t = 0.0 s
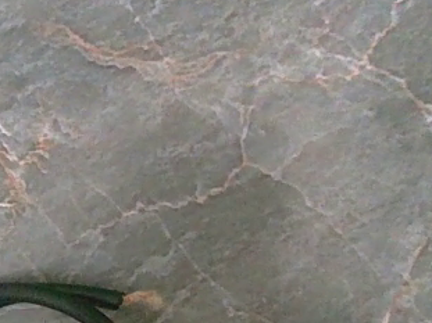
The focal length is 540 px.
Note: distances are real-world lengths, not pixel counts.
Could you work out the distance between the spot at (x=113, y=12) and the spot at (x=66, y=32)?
9 mm
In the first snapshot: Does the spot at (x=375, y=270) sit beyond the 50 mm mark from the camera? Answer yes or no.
yes
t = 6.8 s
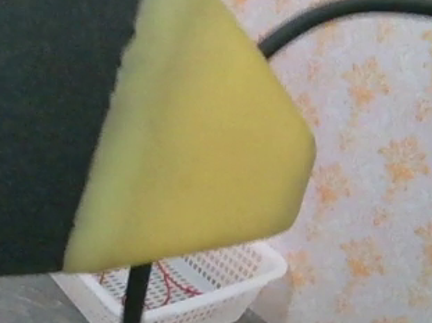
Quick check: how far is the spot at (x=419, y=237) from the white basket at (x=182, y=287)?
328 mm
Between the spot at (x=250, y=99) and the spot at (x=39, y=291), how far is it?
696 mm
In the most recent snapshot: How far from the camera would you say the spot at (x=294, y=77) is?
688 mm
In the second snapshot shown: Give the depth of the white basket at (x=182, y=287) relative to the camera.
766 mm
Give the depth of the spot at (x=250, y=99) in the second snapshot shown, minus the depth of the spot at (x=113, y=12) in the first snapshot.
-27 mm
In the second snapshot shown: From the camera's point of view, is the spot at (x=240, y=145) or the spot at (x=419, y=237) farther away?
the spot at (x=419, y=237)
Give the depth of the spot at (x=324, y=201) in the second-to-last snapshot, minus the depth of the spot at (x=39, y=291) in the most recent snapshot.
-601 mm
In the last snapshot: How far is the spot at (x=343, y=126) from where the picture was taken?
645 mm
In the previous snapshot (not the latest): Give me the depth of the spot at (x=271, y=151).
93 mm
